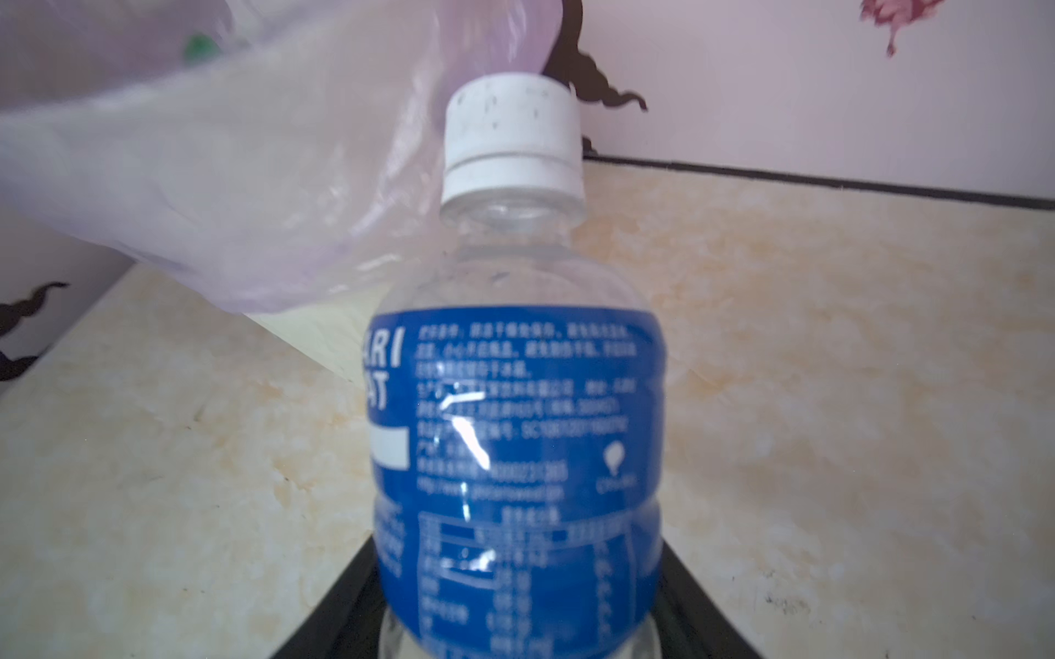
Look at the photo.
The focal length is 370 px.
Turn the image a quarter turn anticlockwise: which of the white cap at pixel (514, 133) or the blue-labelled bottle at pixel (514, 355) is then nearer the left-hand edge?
The white cap
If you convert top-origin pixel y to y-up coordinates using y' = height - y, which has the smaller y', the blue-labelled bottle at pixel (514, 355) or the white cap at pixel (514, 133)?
The blue-labelled bottle
